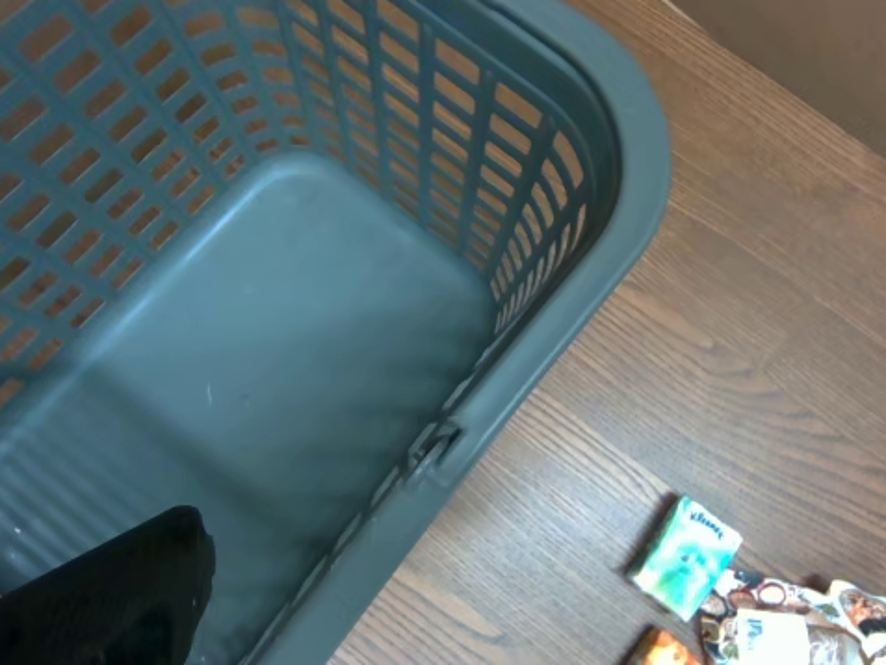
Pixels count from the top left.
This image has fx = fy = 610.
width of the soft white-and-green Kleenex tissue pack in millimetres?
52
Estimate how far the grey latticed plastic basket at (x=290, y=207) lies from the soft white-and-green Kleenex tissue pack at (x=695, y=543) in the physical scene. [millimetres]
399
